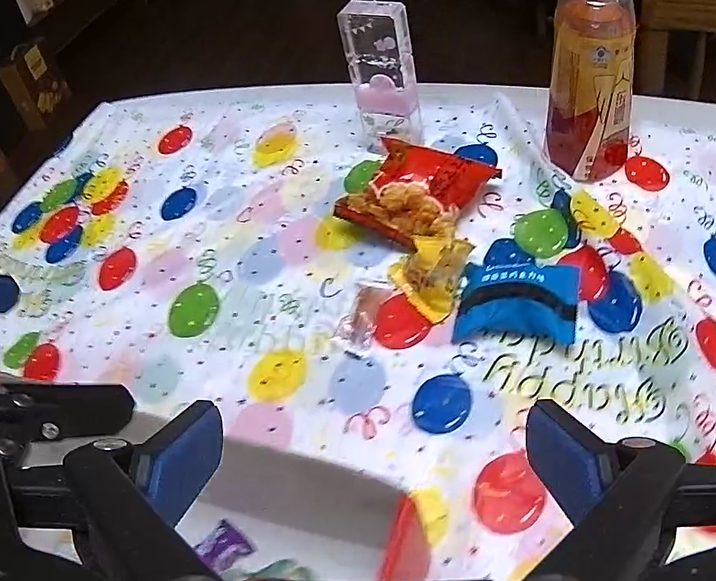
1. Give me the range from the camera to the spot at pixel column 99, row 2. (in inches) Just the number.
101.7
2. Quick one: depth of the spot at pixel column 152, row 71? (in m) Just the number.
2.305
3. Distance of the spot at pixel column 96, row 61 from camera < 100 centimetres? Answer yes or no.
No
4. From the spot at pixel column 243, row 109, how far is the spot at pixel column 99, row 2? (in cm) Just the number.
254.1
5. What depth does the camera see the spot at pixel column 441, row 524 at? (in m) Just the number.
0.342
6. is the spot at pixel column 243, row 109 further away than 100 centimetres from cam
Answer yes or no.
No
